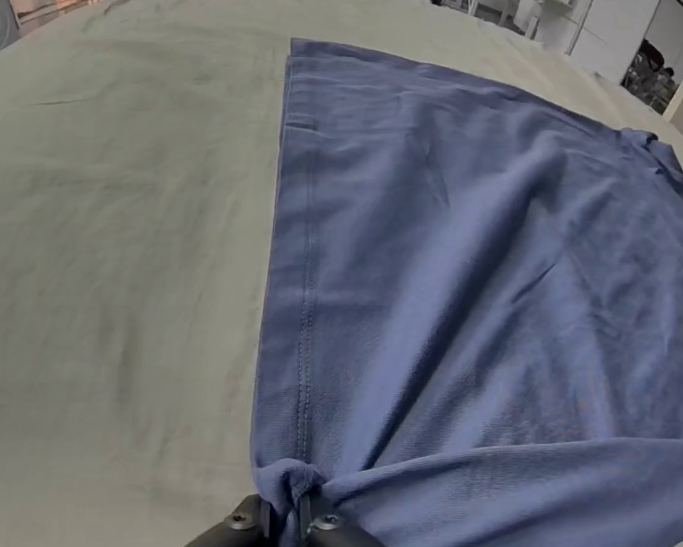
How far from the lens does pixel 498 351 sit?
0.507ft

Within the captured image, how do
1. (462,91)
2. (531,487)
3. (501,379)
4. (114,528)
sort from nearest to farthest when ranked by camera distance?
(114,528)
(531,487)
(501,379)
(462,91)

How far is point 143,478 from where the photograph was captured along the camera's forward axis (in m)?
0.097

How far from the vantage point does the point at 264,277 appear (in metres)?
0.155

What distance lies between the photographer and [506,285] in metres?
0.178

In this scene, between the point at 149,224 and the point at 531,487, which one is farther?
the point at 149,224

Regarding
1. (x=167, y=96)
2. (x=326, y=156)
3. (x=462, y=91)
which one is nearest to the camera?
(x=326, y=156)

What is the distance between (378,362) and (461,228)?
93 millimetres

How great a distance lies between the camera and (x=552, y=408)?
0.144 m

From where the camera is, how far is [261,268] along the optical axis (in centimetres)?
15.8

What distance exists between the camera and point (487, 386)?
14.4cm

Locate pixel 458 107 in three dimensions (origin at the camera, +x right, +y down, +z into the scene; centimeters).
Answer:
(10.2, -14.4, 27.9)

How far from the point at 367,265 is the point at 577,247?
0.153 meters

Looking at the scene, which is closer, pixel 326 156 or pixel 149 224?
pixel 149 224

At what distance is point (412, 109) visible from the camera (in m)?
0.259

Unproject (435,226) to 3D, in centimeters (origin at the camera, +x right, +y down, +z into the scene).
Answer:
(5.2, -2.7, 19.2)

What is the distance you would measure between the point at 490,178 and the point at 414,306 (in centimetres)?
12.6

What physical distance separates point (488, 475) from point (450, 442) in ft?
0.070

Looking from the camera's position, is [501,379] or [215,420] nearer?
[215,420]

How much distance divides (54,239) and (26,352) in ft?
0.219

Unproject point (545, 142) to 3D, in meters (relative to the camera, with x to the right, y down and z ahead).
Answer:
(0.183, -0.122, 0.277)

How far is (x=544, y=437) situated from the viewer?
0.440 feet

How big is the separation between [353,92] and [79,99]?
0.242 metres
